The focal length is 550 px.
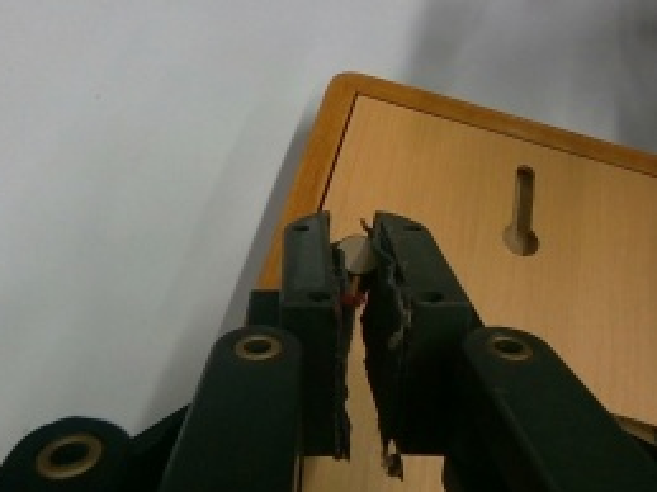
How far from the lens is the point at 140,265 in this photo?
15.5cm

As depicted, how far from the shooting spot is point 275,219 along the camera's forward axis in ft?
0.548

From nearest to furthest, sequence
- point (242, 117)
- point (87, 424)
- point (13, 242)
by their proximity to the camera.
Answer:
1. point (87, 424)
2. point (13, 242)
3. point (242, 117)

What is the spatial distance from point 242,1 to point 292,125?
0.210ft

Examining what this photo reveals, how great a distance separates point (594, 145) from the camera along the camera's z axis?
0.551ft

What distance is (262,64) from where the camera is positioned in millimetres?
197

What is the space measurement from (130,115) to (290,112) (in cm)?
5.3

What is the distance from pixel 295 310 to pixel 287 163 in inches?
4.56

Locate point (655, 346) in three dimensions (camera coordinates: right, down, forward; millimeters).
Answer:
(80, 25, 139)

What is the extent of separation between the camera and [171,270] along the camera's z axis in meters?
0.155

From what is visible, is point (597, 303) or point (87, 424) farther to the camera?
point (597, 303)

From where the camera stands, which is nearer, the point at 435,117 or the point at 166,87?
the point at 435,117

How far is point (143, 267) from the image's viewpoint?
154mm

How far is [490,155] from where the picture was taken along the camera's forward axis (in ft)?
0.528

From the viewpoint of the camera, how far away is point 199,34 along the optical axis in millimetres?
200

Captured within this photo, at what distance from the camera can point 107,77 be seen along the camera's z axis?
0.185 metres

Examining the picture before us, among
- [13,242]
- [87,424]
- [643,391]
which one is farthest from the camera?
[13,242]

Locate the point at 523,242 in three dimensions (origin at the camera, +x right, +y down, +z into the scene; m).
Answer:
(0.051, -0.001, 0.148)

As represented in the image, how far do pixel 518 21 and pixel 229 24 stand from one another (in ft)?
0.378

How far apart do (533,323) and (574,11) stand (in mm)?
157

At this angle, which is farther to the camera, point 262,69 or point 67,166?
point 262,69

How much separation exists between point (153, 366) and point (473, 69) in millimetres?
154

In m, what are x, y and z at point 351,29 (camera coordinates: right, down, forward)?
(0.008, -0.083, 0.210)
